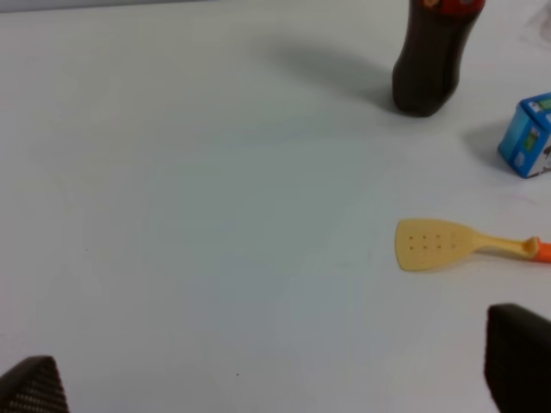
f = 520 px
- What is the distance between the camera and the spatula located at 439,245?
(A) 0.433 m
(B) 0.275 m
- A
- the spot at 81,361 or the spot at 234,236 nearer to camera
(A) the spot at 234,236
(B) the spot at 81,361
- B
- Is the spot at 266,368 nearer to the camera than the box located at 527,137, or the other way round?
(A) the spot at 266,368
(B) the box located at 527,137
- A
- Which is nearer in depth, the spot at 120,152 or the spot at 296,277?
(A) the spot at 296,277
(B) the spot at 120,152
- A
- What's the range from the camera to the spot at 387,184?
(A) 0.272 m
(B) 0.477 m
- B
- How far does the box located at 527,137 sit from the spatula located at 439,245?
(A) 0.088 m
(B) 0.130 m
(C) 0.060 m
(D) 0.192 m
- B
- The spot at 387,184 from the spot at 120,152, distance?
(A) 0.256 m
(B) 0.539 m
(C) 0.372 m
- A
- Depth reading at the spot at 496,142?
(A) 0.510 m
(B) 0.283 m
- A
